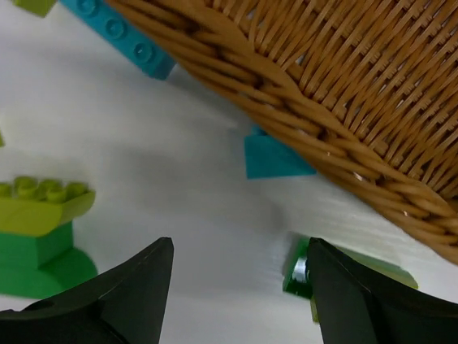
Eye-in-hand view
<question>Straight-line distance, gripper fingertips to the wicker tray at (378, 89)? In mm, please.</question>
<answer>Around 99 millimetres.</answer>
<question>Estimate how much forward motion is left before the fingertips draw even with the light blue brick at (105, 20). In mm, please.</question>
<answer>Around 74 millimetres.</answer>
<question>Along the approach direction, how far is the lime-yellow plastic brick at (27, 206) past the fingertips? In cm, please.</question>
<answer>Around 2.1 centimetres.</answer>
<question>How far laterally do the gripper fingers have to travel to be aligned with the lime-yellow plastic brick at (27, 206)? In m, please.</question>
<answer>Left 0.107 metres.</answer>
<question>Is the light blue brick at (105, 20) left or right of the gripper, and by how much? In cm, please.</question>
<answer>Left 6.0 centimetres.</answer>
